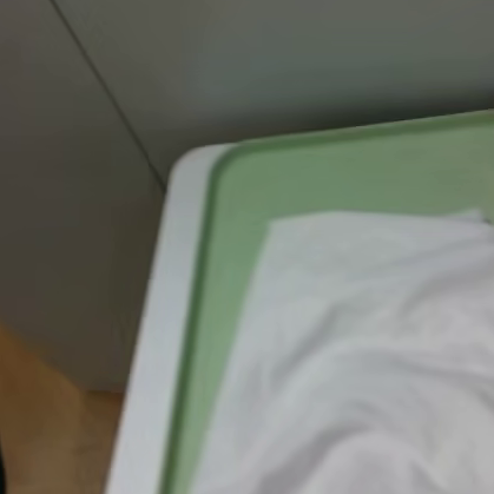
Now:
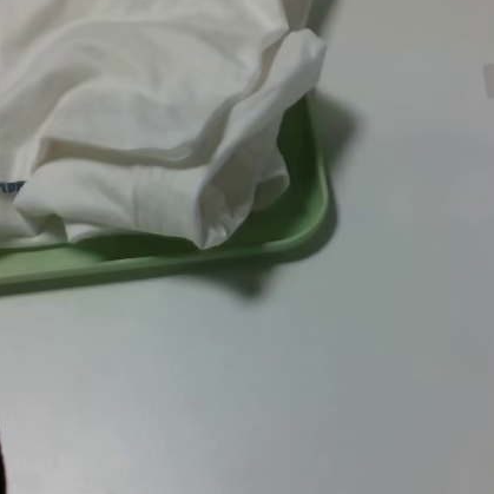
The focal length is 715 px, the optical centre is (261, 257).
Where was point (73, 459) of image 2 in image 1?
out of view
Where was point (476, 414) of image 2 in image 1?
out of view
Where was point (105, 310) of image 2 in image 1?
out of view
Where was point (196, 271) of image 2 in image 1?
out of view
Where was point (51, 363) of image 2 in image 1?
out of view
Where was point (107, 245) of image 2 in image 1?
out of view
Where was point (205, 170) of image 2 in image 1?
out of view
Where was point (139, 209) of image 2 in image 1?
out of view
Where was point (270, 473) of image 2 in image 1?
out of view
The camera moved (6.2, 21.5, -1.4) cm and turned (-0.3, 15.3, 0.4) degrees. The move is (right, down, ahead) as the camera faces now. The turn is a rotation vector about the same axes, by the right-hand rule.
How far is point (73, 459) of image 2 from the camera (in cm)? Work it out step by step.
Same point in image 1: out of view, so can't triangulate
Estimated depth: about 35.9 cm
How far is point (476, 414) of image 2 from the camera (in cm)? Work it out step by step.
Same point in image 1: out of view, so can't triangulate
Estimated depth: about 35.8 cm
